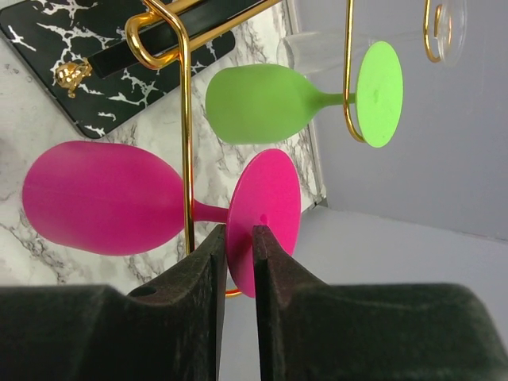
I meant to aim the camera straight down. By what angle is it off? Approx. 46°.
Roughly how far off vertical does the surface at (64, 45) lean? Approx. 90°.
